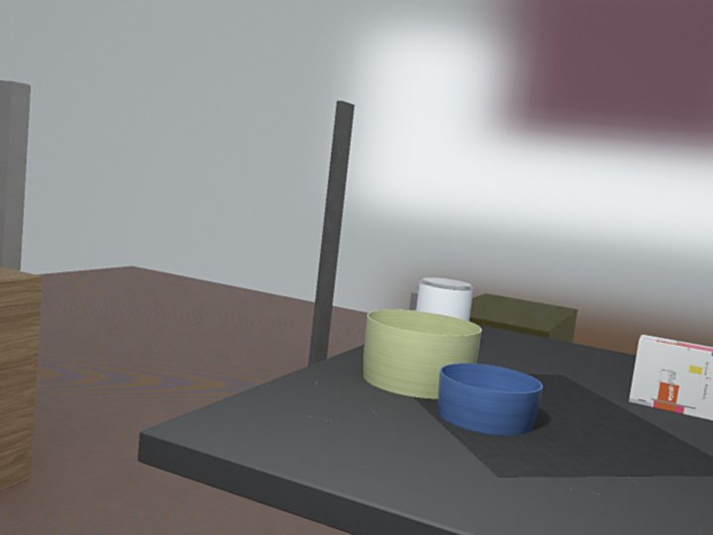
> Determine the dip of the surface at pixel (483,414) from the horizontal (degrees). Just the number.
85
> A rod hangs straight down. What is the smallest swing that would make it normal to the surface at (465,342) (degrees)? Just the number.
90
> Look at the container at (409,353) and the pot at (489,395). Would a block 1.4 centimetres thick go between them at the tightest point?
No.
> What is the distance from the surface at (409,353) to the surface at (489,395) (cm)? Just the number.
12.5
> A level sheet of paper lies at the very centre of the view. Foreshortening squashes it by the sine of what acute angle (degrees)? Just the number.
7
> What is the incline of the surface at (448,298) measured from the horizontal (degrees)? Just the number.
90
